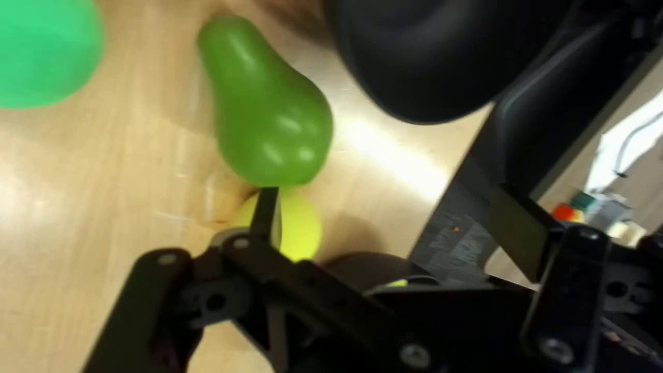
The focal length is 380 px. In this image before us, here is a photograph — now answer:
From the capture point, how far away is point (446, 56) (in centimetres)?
26.0

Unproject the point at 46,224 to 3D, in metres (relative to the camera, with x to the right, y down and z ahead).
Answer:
(-0.161, 0.020, 0.214)

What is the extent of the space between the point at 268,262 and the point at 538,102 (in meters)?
1.251

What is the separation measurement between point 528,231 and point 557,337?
7.0 cm

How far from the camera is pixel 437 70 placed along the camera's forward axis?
0.839ft

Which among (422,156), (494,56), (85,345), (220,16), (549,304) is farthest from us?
(422,156)

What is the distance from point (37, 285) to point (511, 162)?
127.1 centimetres

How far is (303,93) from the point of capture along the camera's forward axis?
0.191m

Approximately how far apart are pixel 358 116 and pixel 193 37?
12.6cm

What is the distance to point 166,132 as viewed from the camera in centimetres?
21.9

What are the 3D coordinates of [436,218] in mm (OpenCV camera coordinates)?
(552, 161, 2027)

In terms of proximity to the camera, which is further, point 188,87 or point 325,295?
point 188,87

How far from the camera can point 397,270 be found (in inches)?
13.24

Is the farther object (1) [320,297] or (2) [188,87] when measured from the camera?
(2) [188,87]

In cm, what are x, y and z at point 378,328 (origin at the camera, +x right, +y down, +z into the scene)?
(0.8, 2.6, 7.1)

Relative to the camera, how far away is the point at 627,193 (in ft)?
3.735

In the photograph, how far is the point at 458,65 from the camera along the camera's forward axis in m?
0.255

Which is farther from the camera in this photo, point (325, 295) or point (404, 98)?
point (404, 98)

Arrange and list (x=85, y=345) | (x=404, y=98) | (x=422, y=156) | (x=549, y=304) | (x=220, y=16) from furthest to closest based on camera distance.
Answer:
1. (x=422, y=156)
2. (x=85, y=345)
3. (x=404, y=98)
4. (x=220, y=16)
5. (x=549, y=304)

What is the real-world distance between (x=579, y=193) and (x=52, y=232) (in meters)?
1.097

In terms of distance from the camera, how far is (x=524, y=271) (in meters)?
0.136

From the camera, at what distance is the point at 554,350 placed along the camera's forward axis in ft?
0.224

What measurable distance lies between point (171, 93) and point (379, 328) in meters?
0.185
